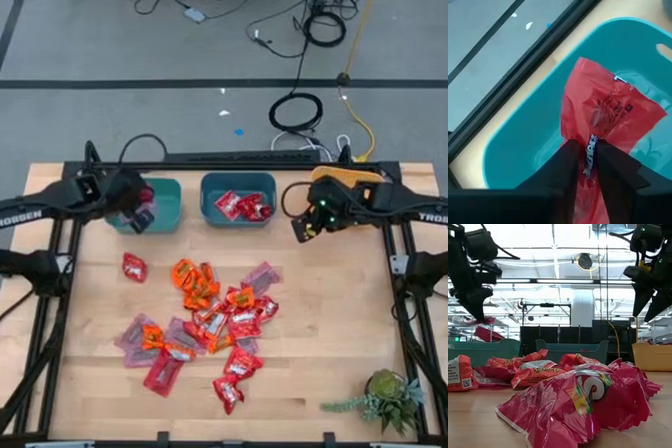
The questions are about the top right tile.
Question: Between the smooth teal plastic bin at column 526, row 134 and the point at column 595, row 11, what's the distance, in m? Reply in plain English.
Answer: The distance is about 0.196 metres.

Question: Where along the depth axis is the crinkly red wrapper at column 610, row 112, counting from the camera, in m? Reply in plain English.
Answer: The camera is 0.105 metres from the crinkly red wrapper at column 610, row 112.

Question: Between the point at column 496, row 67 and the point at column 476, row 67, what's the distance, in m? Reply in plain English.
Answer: Estimated: 0.182 metres.

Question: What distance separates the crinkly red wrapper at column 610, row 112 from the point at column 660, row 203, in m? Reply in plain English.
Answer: Best guess: 0.065 metres.

